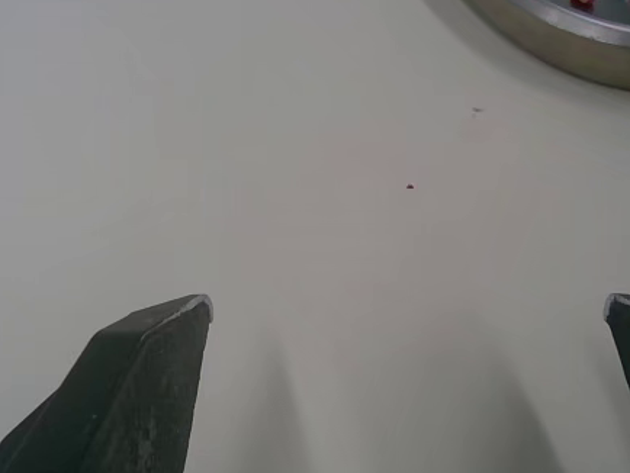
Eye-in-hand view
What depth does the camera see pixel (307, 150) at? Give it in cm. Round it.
About 16cm
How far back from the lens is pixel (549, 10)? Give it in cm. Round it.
About 17cm
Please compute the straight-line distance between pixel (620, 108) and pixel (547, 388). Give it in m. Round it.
About 0.09m
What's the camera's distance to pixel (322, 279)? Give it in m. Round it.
About 0.13m
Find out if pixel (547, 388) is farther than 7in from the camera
No
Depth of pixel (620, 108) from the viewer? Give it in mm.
About 162mm
